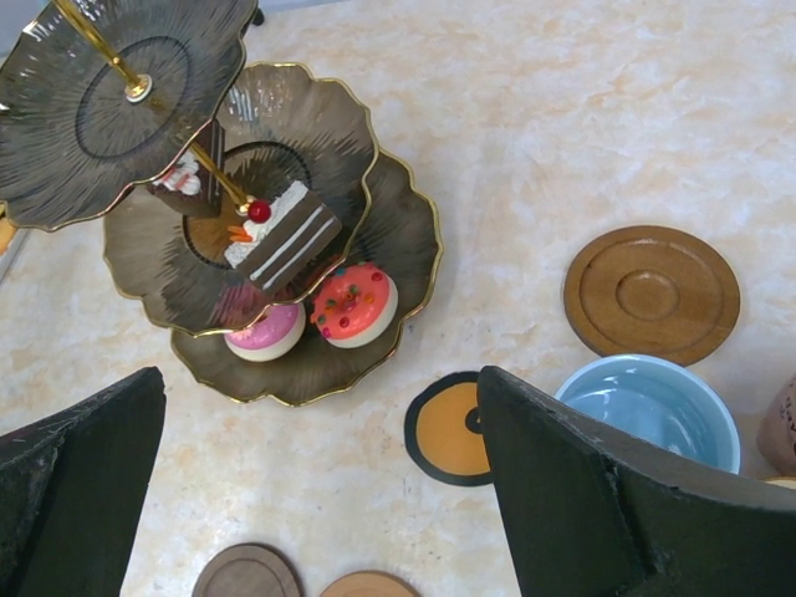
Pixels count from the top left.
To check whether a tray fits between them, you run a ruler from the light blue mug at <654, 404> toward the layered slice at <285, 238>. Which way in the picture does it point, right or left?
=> left
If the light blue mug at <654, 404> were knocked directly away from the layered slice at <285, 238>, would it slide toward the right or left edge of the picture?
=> right
